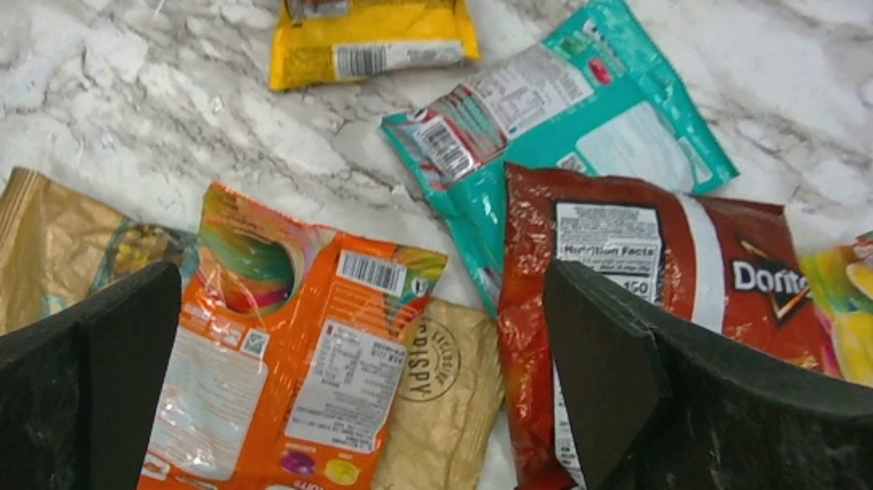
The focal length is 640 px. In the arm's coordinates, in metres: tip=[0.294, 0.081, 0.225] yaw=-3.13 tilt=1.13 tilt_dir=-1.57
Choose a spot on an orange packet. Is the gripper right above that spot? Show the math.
Orange packet: at (299, 315)
Where the gripper would land: (365, 316)
Offset right in the image ≈ -0.033 m
Offset up in the image ≈ 0.000 m
Image right, in the arm's axes = (cos(yaw), sin(yaw)) = (cos(-3.13), sin(-3.13)) = (-1.000, -0.012)
Image up, in the arm's axes = (-sin(yaw), cos(yaw)) = (0.012, -1.000)
Move = offset right × image right + offset up × image up = -0.033 × (-1.000, -0.012) + 0.000 × (0.012, -1.000) = (0.033, 0.000) m
Goal = tip + move = (0.294, 0.081) + (0.033, 0.000) = (0.327, 0.081) m
Distance to move = √(0.033² + 0.000²) = 0.033 m
Lined up (within 0.02 m)? 0.033 ≥ 0.02, so no
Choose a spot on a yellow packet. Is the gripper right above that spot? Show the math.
Yellow packet: at (343, 39)
Where the gripper would land: (365, 316)
Offset right in the image ≈ -0.012 m
Offset up in the image ≈ 0.158 m
Image right, in the arm's axes = (cos(yaw), sin(yaw)) = (cos(-3.13), sin(-3.13)) = (-1.000, -0.012)
Image up, in the arm's axes = (-sin(yaw), cos(yaw)) = (0.012, -1.000)
Move = offset right × image right + offset up × image up = -0.012 × (-1.000, -0.012) + 0.158 × (0.012, -1.000) = (0.014, -0.158) m
Goal = tip + move = (0.294, 0.081) + (0.014, -0.158) = (0.308, -0.077) m
Distance to move = √(0.014² + (-0.158)²) = 0.159 m
Lined up (within 0.02 m)? 0.159 ≥ 0.02, so no
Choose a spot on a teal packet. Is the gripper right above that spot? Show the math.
Teal packet: at (589, 102)
Where the gripper would land: (365, 316)
Offset right in the image ≈ 0.126 m
Offset up in the image ≈ 0.118 m
Image right, in the arm's axes = (cos(yaw), sin(yaw)) = (cos(-3.13), sin(-3.13)) = (-1.000, -0.012)
Image up, in the arm's axes = (-sin(yaw), cos(yaw)) = (0.012, -1.000)
Move = offset right × image right + offset up × image up = 0.126 × (-1.000, -0.012) + 0.118 × (0.012, -1.000) = (-0.125, -0.120) m
Goal = tip + move = (0.294, 0.081) + (-0.125, -0.120) = (0.169, -0.039) m
Distance to move = √((-0.125)² + (-0.120)²) = 0.173 m
Lined up (within 0.02 m)? 0.173 ≥ 0.02, so no
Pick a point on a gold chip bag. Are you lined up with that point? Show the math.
Gold chip bag: at (57, 246)
Where the gripper would land: (365, 316)
Offset right in the image ≈ -0.162 m
Offset up in the image ≈ 0.037 m
Image right, in the arm's axes = (cos(yaw), sin(yaw)) = (cos(-3.13), sin(-3.13)) = (-1.000, -0.012)
Image up, in the arm's axes = (-sin(yaw), cos(yaw)) = (0.012, -1.000)
Move = offset right × image right + offset up × image up = -0.162 × (-1.000, -0.012) + 0.037 × (0.012, -1.000) = (0.162, -0.035) m
Goal = tip + move = (0.294, 0.081) + (0.162, -0.035) = (0.456, 0.046) m
Distance to move = √(0.162² + (-0.035)²) = 0.166 m
Lined up (within 0.02 m)? 0.166 ≥ 0.02, so no
